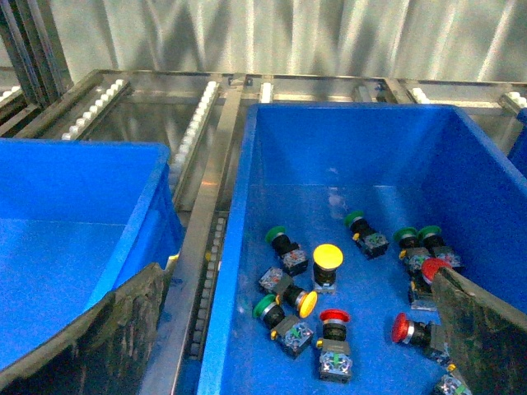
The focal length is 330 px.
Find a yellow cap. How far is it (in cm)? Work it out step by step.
Pixel: (328, 257)
Edges: (318, 246), (338, 267)
Span in the image = √((338 - 318)² + (267 - 246)²) = 29 px
Physical span ≈ 4.3 cm
Depth = focal length × physical span / span in the image = 330 × 4.3 / 29 = 48.9 cm
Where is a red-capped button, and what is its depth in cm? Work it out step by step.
Pixel: (332, 313)
Edges: (320, 314), (349, 316)
Span in the image = √((349 - 320)² + (316 - 314)²) = 29 px
Physical span ≈ 3.7 cm
Depth = focal length × physical span / span in the image = 330 × 3.7 / 29 = 42.1 cm
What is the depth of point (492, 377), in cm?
7.6
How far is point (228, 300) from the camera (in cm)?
28.6
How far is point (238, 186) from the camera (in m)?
0.415
